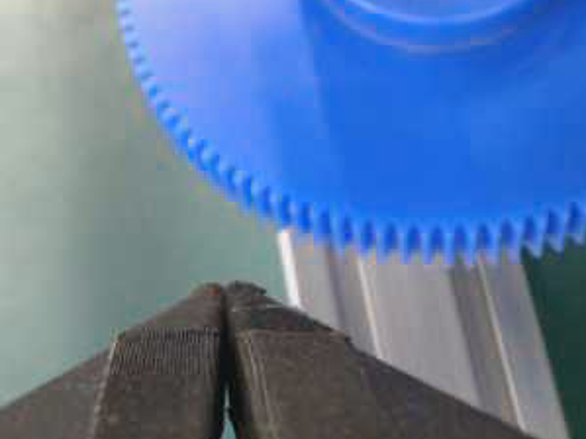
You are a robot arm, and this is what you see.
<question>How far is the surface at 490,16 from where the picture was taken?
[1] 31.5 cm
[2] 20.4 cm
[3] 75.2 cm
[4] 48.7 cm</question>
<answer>2</answer>
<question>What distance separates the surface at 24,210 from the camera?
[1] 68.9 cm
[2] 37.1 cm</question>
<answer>2</answer>
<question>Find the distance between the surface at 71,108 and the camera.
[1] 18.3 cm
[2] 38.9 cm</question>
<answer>2</answer>
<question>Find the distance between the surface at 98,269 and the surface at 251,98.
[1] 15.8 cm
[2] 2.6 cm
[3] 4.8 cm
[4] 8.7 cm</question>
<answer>1</answer>
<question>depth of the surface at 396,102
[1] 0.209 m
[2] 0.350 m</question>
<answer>1</answer>
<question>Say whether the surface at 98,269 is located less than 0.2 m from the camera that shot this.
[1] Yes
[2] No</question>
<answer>2</answer>
